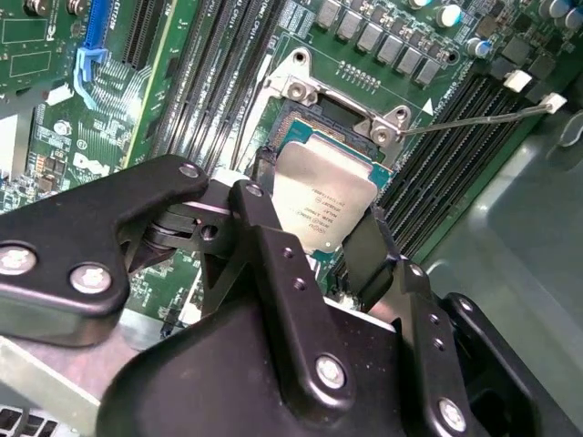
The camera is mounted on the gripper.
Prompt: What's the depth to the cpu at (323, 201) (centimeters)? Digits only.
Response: 15.0

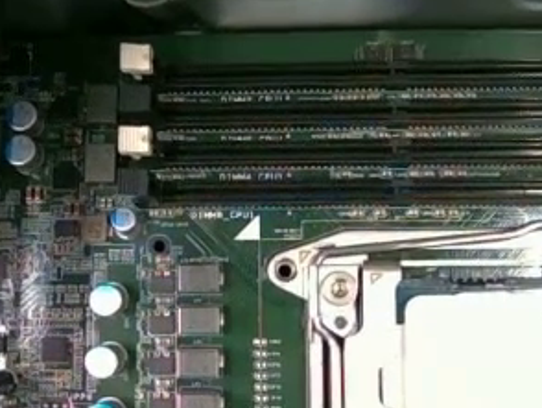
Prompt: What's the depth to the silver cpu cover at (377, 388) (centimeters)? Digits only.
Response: 17.4

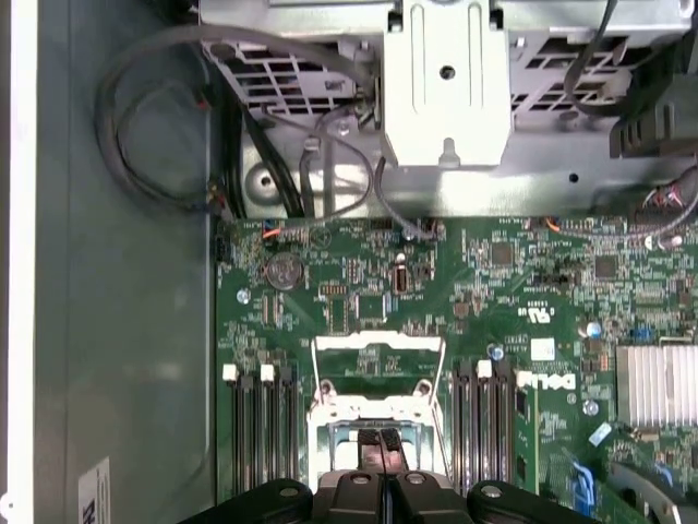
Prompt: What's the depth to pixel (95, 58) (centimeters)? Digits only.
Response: 14.1

